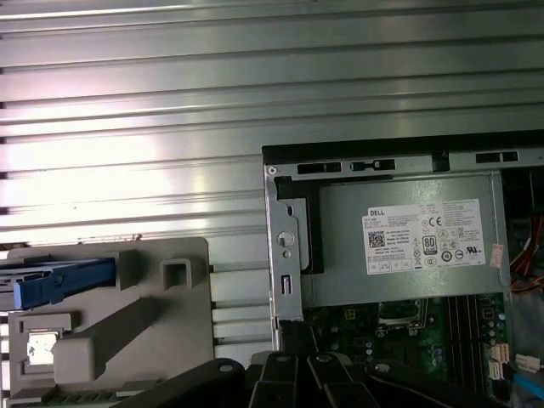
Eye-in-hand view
Is the gap between the camera and the disk seen at column 56, row 283 smaller than 48 cm? Write 1 for yes and 0 for no.
=> 1
How far away from the viewer does the grey holder seen at column 162, row 341 sit?
=> 36.2 cm.
Say which is nearer to the lens: the surface at column 142, row 250 or the surface at column 409, row 189.
=> The surface at column 409, row 189.
In the actual world, the grey holder seen at column 162, row 341 is how far from the disk seen at column 56, row 283?
=> 15.8 cm.
Determine whether the surface at column 171, row 319 is located at a distance greater than 30 cm from the camera. Write 1 for yes and 0 for no.
=> 1
19 cm — is the surface at column 41, row 25 closer than that to the camera? Write 1 for yes and 0 for no.
=> 0
how far is the surface at column 252, row 145 from the surface at column 409, row 189 in real life
=> 20.5 cm.
